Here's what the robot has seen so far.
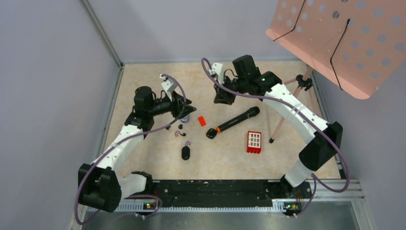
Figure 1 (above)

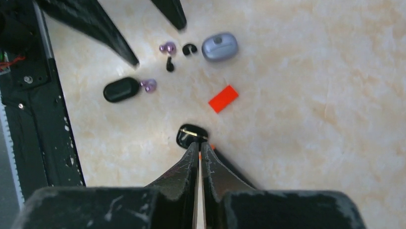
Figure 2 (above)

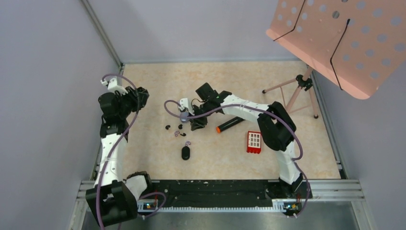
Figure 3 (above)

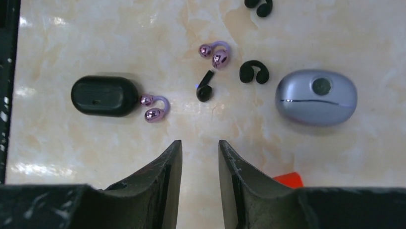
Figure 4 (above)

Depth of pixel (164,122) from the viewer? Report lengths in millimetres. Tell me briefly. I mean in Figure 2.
From where the picture was taken, pixel (164,122) is about 395 mm away.

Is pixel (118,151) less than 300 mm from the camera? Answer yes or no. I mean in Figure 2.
No

